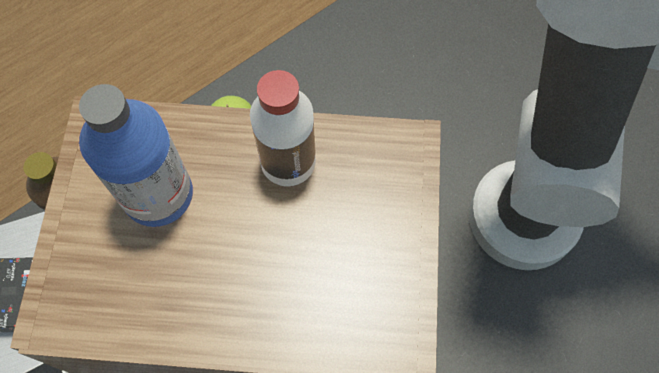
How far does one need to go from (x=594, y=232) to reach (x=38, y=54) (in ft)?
5.571

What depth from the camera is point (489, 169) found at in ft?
2.770

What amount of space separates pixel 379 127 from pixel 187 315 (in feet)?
0.768

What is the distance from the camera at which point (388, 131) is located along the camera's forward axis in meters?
0.617

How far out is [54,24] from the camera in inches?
79.52

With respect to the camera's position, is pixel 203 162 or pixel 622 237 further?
pixel 622 237

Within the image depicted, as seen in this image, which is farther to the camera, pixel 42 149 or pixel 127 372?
pixel 42 149

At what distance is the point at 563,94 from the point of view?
51.2 cm

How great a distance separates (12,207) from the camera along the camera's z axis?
179.5 cm

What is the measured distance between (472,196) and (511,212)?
3.07 inches

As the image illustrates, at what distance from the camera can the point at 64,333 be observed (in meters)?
0.548

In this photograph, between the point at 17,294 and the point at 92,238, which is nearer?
the point at 92,238

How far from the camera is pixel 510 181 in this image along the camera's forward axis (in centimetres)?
73.1

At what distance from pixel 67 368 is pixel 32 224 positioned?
0.866ft

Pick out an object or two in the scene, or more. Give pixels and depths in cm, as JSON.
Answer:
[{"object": "bottle", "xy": [134, 156], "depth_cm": 47.8}]

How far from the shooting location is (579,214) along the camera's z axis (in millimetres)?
647

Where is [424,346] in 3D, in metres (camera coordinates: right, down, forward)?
(0.075, 0.126, 0.542)

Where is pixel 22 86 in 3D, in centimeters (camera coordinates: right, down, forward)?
(-86.9, -28.2, 193.8)
